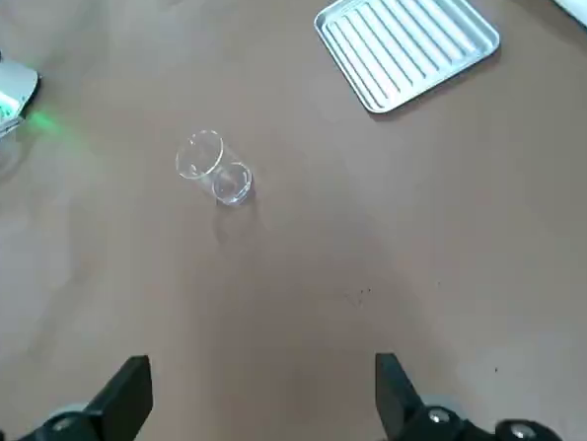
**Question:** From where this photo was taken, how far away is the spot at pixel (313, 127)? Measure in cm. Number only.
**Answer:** 59.5

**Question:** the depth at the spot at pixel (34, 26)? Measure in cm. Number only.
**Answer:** 114.5

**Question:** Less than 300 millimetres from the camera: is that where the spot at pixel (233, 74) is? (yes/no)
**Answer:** no

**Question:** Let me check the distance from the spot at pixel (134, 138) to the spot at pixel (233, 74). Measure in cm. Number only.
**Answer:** 23.6

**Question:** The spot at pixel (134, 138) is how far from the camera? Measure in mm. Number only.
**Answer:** 756

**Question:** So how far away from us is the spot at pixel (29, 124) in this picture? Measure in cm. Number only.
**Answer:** 93.8

